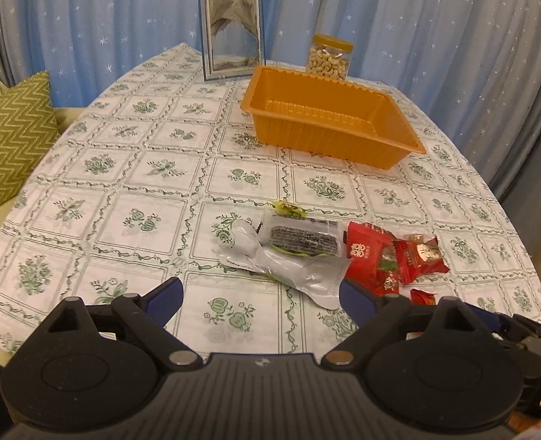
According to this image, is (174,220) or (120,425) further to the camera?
(174,220)

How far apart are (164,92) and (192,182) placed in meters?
0.289

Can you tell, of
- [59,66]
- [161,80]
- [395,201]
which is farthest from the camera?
[59,66]

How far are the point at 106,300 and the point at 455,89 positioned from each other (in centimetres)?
120.4

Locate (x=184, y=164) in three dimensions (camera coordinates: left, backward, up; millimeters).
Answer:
(108, -321, 70)

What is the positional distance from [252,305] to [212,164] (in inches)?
7.57

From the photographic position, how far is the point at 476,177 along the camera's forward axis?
1.472 feet

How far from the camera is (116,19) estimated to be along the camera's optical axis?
60.1cm

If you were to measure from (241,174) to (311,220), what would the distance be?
11.3 cm

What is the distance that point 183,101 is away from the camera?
0.439 m

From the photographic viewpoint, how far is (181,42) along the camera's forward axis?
0.712m

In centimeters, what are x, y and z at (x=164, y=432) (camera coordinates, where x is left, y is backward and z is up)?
(1.9, -3.5, -4.0)

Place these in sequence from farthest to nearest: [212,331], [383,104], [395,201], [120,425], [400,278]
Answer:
[383,104], [395,201], [400,278], [212,331], [120,425]

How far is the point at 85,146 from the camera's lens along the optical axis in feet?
1.052

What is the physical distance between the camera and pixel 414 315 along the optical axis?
8.1 centimetres

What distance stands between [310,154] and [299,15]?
583 mm

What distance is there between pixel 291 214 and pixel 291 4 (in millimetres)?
721

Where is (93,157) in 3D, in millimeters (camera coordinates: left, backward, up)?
(247, -307, 87)

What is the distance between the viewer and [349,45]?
483 mm

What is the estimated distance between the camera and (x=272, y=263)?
222 mm

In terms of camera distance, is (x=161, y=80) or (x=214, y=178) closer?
(x=214, y=178)

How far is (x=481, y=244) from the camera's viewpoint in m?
0.308
